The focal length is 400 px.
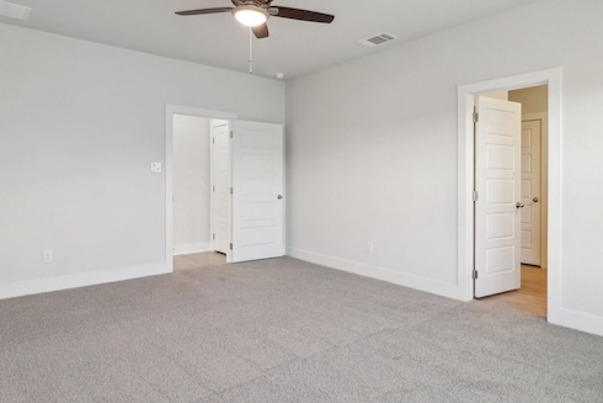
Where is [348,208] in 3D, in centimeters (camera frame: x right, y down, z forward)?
(66, 10, 540)

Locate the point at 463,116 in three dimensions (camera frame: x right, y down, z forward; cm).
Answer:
(166, -87, 395)

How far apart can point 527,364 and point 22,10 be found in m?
5.21

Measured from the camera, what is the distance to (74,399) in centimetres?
237

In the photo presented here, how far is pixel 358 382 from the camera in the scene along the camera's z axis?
8.09 feet

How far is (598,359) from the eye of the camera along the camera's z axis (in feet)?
8.78

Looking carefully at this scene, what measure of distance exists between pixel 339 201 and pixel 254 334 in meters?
2.68

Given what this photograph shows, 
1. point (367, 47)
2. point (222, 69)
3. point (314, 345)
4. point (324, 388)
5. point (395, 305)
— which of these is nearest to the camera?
point (324, 388)

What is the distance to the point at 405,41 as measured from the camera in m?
4.43

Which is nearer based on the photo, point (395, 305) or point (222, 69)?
point (395, 305)

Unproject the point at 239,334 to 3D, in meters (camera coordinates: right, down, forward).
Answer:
(-0.49, 1.07, 3.28)

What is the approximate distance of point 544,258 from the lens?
5.45 m

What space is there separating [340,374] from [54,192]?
382 centimetres

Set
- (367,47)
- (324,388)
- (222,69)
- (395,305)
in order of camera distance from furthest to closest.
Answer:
(222,69) > (367,47) > (395,305) > (324,388)

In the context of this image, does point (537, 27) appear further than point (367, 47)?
No

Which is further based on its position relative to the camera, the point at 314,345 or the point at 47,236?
the point at 47,236

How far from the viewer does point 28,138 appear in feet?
14.6

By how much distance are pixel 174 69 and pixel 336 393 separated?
181 inches

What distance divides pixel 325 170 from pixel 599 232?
11.4 feet

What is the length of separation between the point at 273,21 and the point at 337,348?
311cm

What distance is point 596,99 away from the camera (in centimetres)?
301

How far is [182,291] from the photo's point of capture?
4.59 meters

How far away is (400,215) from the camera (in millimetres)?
4673
